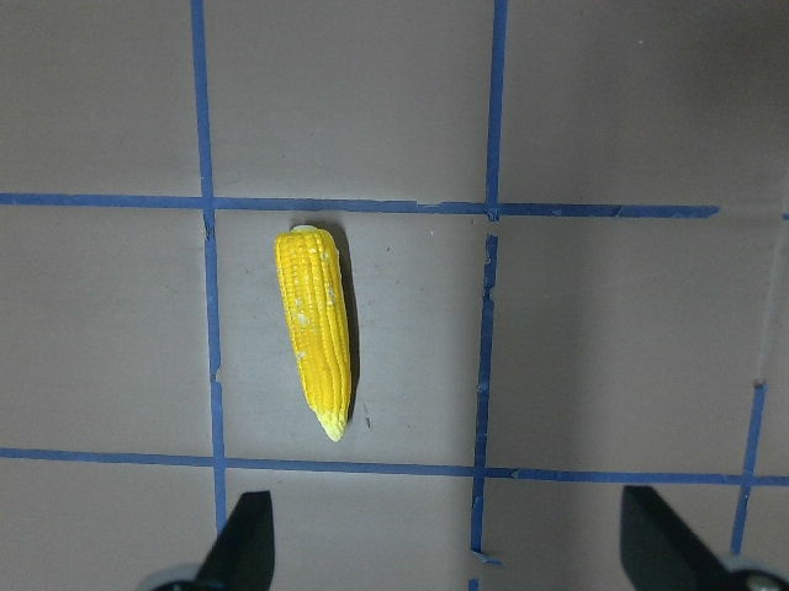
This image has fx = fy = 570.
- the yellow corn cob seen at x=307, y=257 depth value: 44.0 cm
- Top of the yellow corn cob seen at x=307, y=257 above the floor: 4.8 cm
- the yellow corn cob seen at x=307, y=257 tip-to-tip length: 18.4 cm
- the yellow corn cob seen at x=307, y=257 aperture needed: 4.6 cm
